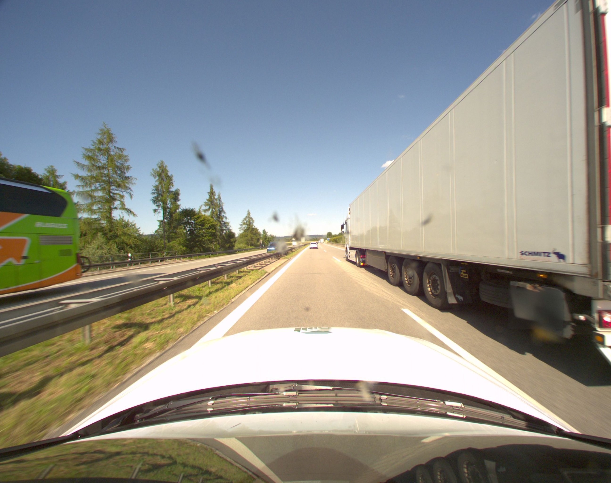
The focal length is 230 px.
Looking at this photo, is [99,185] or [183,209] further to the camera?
[183,209]

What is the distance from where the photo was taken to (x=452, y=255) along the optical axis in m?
4.33

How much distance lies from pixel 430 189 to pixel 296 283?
5.21 meters

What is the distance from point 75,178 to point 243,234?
1794 inches

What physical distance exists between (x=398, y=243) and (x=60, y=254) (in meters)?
12.2

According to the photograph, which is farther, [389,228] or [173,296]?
[389,228]

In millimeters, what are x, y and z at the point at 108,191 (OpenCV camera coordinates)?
(-20733, -4923, 23524)

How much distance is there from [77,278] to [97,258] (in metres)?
1.16

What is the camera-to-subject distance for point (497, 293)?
3.65 metres

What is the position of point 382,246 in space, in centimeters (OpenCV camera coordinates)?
(269, 22, 841)

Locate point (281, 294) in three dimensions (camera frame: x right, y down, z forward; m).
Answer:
(-0.81, 1.53, 6.49)

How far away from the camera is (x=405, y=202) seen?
635 cm

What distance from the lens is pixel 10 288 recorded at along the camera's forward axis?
7.12m

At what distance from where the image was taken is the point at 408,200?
611 cm

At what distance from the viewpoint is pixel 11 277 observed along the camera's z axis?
283 inches

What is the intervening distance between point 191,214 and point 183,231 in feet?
17.0

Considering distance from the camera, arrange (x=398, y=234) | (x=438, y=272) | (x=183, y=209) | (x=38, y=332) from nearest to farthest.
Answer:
1. (x=38, y=332)
2. (x=438, y=272)
3. (x=398, y=234)
4. (x=183, y=209)

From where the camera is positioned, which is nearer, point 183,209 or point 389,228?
point 389,228

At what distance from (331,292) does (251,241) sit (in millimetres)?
66381

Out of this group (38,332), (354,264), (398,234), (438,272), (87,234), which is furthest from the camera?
(354,264)

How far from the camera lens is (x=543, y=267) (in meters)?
2.58

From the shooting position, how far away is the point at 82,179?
22.3m

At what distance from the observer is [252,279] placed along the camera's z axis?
343 inches
